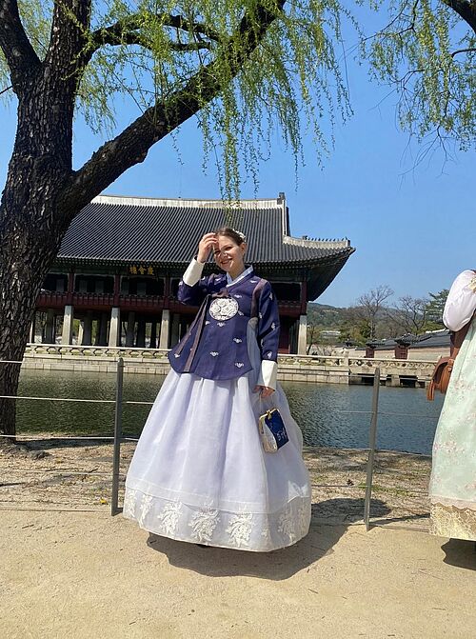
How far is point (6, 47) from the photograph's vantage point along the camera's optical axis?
3.90m

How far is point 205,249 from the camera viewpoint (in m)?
2.31

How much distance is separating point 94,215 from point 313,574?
82.9ft

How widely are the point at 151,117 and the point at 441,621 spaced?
3.66m

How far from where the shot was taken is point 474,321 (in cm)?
220

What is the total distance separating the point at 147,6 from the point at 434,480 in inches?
139

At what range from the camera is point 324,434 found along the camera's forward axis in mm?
7617

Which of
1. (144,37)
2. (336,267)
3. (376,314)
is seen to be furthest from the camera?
(376,314)

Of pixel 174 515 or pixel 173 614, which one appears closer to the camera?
pixel 173 614

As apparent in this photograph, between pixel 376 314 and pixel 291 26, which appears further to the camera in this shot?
pixel 376 314

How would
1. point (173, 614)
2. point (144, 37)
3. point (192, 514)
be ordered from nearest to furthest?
1. point (173, 614)
2. point (192, 514)
3. point (144, 37)

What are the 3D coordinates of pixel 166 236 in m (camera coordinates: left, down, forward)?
(3.57, -4.11, 23.61)

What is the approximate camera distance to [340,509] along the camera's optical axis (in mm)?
2924

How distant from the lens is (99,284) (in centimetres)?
2328

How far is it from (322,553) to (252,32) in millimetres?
3578

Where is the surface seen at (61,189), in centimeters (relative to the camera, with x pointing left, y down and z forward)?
(145, -107, 389)

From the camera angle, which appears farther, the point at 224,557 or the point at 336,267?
the point at 336,267

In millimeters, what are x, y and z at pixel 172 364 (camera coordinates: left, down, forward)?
(313, 215, 2283)

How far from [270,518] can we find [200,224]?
79.5 ft

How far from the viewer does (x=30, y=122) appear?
385 cm

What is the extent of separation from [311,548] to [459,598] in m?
0.66

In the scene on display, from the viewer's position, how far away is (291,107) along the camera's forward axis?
12.7ft

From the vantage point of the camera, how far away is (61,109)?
3.91m
